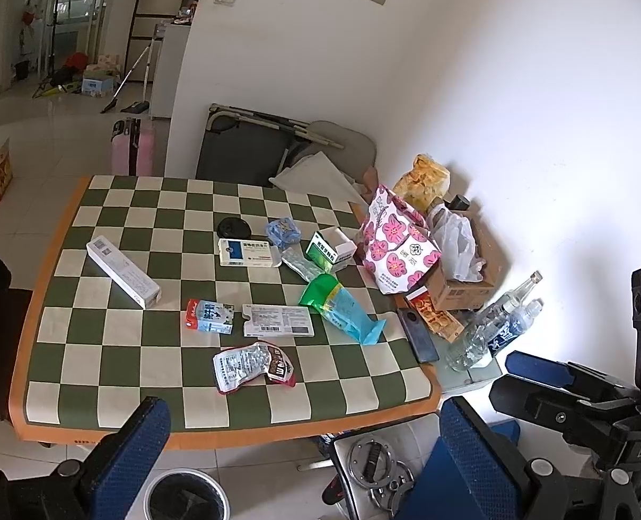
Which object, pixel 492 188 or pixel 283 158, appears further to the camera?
pixel 283 158

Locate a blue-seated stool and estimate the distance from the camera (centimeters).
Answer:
[434, 515], 56.2 centimeters

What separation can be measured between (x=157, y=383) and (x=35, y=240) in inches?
58.16

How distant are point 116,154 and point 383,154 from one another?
48.87 inches

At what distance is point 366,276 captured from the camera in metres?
0.81

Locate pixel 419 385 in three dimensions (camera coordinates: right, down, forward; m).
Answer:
(0.212, 0.259, 0.633)

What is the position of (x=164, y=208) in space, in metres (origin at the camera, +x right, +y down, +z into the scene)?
(-0.374, -0.133, 0.721)

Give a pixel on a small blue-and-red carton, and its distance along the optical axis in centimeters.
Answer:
(209, 316), 53.8 centimeters

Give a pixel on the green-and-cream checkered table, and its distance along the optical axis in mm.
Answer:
(131, 398), 409 mm

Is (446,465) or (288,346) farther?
(446,465)

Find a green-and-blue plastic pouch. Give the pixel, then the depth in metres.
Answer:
(343, 307), 0.661 metres

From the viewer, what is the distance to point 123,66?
2577mm

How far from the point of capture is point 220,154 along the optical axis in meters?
1.36

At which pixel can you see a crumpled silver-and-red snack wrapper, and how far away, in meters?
(252, 365), 0.506 meters

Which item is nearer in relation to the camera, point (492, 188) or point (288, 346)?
point (288, 346)

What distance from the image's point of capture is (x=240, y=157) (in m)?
1.37

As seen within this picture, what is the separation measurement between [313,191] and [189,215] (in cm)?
69.6

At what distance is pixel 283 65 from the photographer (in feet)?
3.91

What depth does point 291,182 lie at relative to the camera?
4.538 ft

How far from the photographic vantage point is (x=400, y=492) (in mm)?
698

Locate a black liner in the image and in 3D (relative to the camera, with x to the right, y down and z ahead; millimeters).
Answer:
(187, 508), at (-408, 748, 724)

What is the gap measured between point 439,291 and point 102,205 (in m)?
0.84

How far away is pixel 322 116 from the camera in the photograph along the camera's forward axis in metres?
1.39
